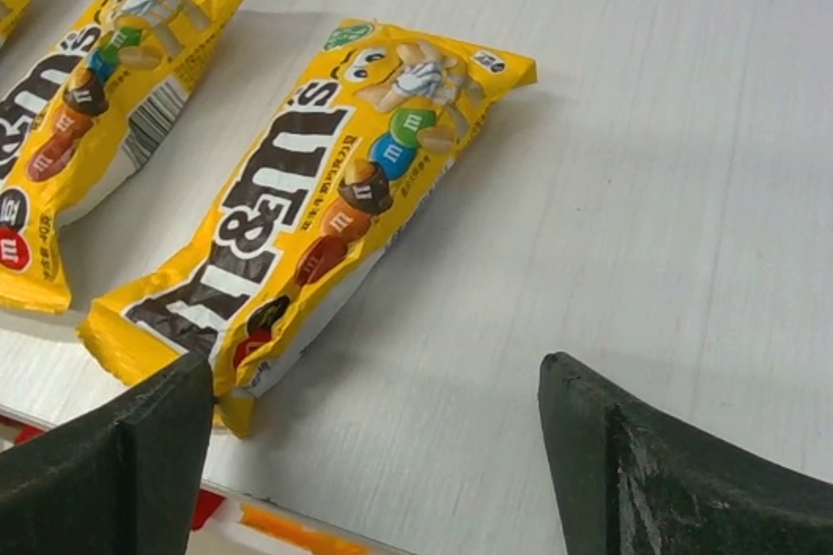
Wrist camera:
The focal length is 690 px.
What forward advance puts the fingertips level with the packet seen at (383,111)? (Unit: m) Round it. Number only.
0.06
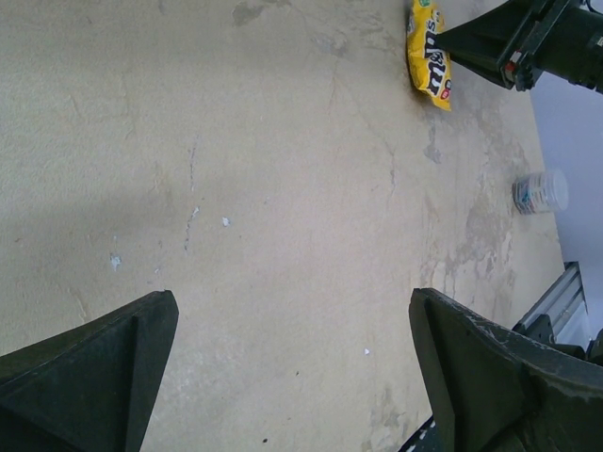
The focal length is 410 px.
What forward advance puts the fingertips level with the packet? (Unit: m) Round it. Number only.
0.33
